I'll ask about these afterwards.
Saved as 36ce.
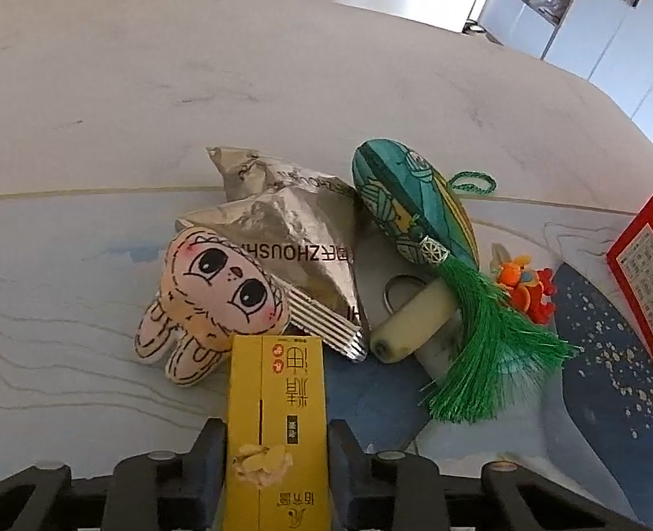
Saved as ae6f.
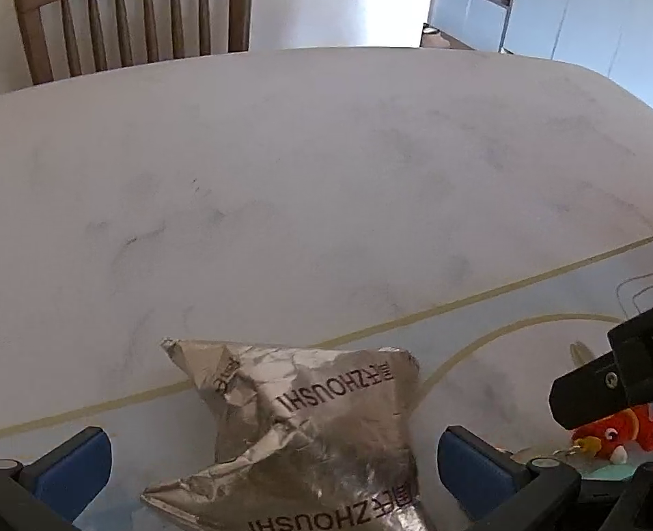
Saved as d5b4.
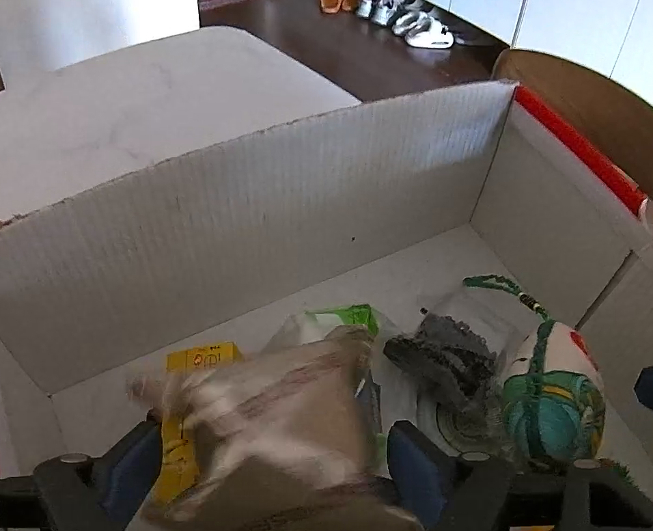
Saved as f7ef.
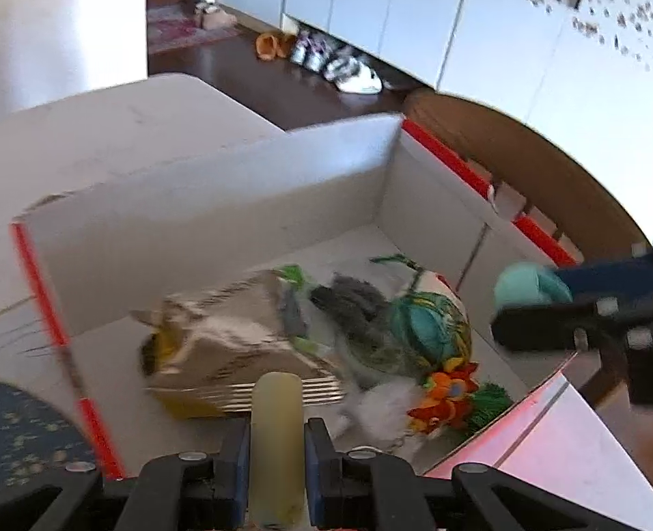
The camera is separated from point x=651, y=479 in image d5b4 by 222 mm.
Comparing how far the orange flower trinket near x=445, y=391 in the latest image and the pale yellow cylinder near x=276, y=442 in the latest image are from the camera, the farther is the orange flower trinket.
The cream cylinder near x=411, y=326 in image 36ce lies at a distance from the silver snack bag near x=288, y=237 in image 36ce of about 62 mm.
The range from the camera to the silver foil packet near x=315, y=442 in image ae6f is 119 mm.
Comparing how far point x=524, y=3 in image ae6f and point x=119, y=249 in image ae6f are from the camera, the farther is point x=524, y=3 in image ae6f.
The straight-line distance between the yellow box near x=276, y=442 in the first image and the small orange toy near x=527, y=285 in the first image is 177 mm.
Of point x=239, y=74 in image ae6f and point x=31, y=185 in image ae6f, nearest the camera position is point x=31, y=185 in image ae6f.
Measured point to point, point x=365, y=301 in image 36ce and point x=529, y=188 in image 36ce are 192 mm apart.
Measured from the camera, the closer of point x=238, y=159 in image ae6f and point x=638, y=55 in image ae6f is point x=238, y=159 in image ae6f.
